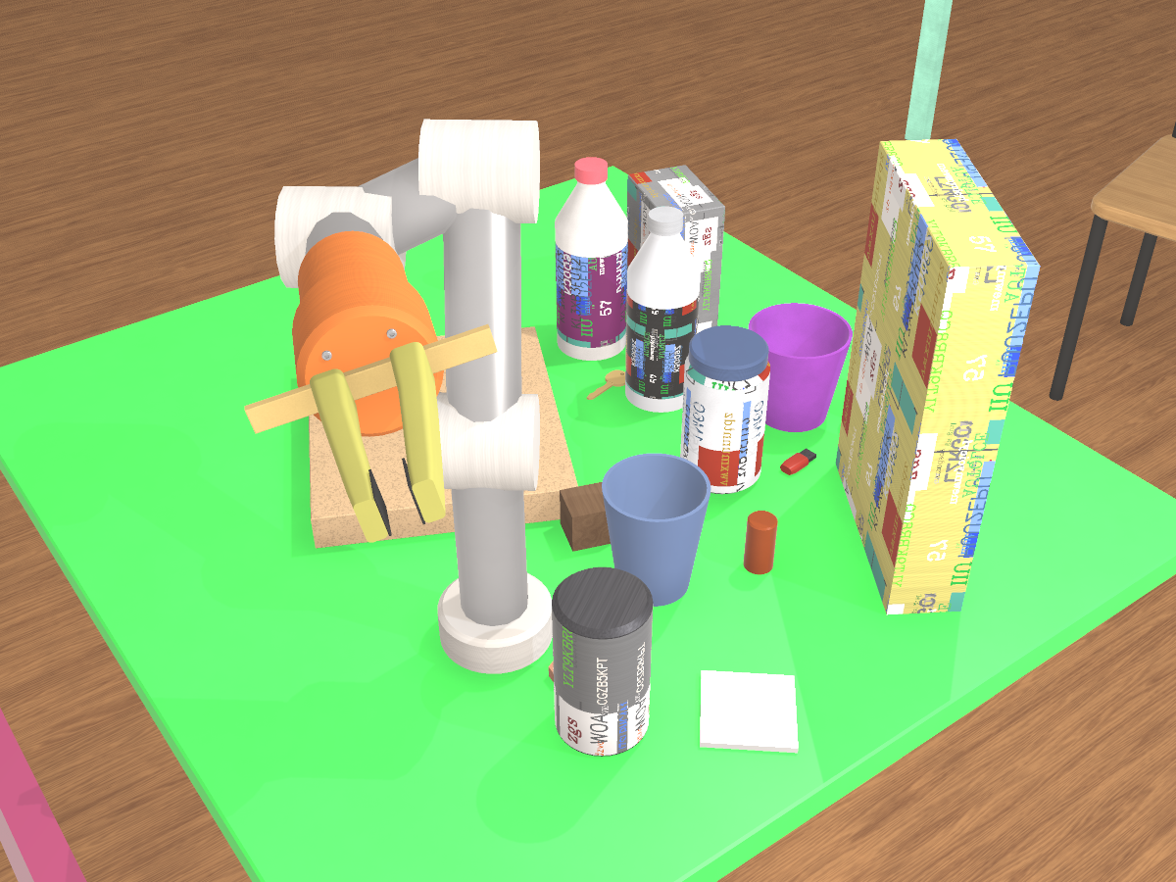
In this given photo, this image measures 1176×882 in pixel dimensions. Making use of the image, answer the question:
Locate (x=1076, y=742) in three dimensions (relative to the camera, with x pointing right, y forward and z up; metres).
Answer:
(0.768, 2.110, -0.474)

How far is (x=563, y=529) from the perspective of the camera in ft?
3.63

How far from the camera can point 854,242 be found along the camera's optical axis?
339.4 centimetres

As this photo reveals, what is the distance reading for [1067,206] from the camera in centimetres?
354.6

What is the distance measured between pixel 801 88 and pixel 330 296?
3.72 metres

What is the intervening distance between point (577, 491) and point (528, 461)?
22.5cm

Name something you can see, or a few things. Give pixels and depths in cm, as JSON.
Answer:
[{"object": "cube", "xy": [584, 516], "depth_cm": 107.0}, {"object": "bottle", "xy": [661, 315], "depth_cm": 117.6}]

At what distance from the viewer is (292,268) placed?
830 millimetres

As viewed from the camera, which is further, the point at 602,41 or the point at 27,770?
the point at 602,41

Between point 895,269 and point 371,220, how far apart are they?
383mm

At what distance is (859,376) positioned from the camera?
1.08m

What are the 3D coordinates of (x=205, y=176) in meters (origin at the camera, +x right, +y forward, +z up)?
(-1.055, 3.701, 0.728)

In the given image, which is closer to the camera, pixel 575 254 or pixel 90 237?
pixel 575 254

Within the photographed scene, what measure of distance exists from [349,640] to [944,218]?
52.6cm

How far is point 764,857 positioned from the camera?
1.94m

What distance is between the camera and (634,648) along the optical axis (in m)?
0.86

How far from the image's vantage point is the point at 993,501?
1137 mm
